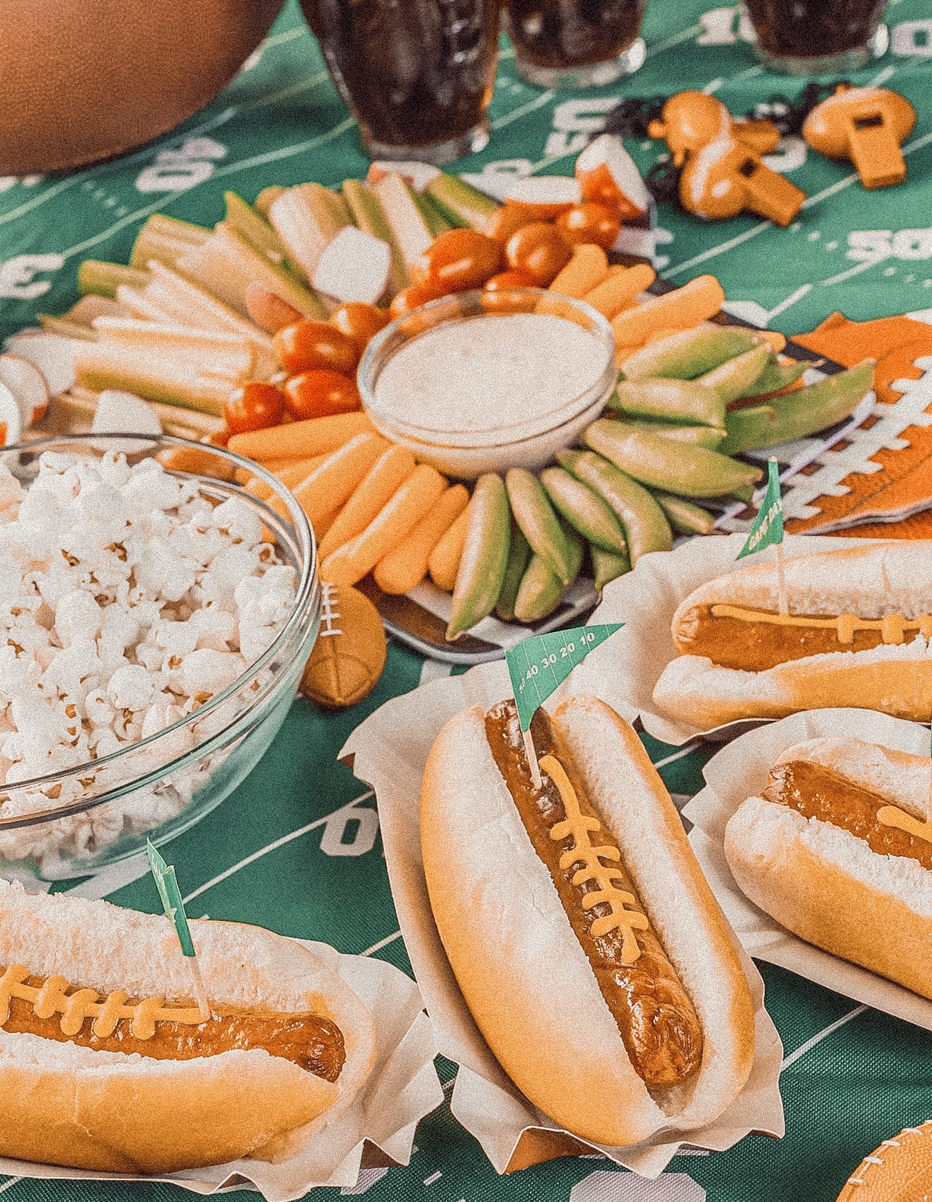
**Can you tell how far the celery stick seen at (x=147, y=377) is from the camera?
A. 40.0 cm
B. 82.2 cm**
B. 82.2 cm

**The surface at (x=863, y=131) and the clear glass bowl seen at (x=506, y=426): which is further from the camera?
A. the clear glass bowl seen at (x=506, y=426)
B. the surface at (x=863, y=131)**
B. the surface at (x=863, y=131)

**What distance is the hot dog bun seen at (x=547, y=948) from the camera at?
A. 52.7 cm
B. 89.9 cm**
A. 52.7 cm

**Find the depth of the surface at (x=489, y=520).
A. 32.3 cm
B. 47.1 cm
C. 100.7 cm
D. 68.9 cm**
D. 68.9 cm

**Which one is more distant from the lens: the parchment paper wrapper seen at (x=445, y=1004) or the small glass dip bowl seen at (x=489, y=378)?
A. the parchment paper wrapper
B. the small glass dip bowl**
B. the small glass dip bowl

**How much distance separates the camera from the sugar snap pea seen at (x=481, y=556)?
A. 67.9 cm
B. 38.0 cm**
A. 67.9 cm

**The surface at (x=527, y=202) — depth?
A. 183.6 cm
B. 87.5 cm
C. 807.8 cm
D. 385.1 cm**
B. 87.5 cm

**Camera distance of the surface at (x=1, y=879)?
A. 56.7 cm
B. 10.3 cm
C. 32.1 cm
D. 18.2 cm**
A. 56.7 cm

